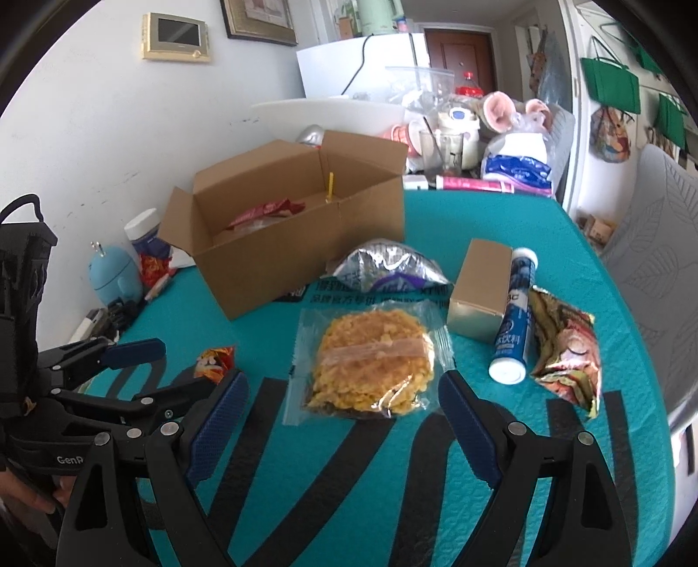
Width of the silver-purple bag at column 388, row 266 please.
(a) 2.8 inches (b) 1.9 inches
b
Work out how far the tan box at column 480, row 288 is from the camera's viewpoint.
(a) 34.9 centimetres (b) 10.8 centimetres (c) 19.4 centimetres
c
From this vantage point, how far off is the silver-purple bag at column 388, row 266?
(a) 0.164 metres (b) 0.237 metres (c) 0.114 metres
b
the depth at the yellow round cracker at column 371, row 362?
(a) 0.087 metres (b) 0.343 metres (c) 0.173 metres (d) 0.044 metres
c
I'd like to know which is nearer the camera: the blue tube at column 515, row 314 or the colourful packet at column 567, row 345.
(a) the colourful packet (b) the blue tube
a
